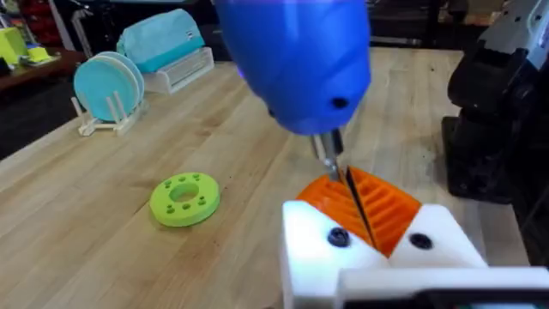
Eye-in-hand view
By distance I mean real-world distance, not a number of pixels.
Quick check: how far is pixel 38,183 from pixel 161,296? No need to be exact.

Best guess: 32 cm.

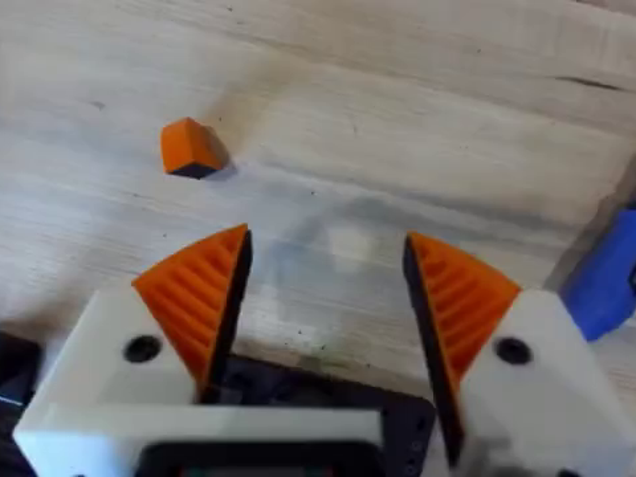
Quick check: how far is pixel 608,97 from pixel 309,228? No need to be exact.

Best guess: 26 cm.

